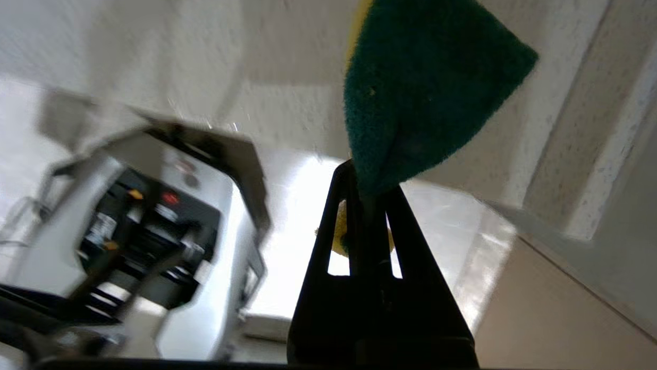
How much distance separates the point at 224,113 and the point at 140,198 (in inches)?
31.31

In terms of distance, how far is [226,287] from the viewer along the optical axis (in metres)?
0.901

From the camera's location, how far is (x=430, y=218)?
1079 mm

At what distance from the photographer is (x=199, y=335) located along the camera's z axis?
0.934 meters

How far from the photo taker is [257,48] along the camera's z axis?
19.3 centimetres

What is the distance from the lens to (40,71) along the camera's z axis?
19.7 centimetres

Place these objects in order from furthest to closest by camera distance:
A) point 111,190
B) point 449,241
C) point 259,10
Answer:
point 449,241, point 111,190, point 259,10

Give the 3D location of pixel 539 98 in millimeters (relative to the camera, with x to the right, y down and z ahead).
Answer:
(131, -54, 210)

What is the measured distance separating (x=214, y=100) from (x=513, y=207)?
199 mm

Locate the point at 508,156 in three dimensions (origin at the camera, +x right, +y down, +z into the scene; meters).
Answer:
(0.114, -0.018, 0.214)

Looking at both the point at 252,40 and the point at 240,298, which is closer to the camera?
the point at 252,40

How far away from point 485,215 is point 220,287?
0.818 m

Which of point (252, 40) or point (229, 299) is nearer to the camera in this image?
point (252, 40)

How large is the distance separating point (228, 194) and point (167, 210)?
179 millimetres

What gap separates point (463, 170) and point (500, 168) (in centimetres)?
2.3

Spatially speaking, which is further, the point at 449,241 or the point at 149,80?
the point at 449,241

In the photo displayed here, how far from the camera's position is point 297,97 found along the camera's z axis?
0.657ft

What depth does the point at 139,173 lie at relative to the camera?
0.850 metres

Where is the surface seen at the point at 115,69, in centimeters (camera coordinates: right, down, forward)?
(-12.3, -6.7, 19.6)

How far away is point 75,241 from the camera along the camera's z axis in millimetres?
872

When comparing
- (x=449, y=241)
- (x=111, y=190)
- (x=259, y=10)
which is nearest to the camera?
(x=259, y=10)

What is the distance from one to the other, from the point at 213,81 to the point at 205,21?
0.105 feet

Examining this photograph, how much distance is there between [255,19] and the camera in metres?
0.189
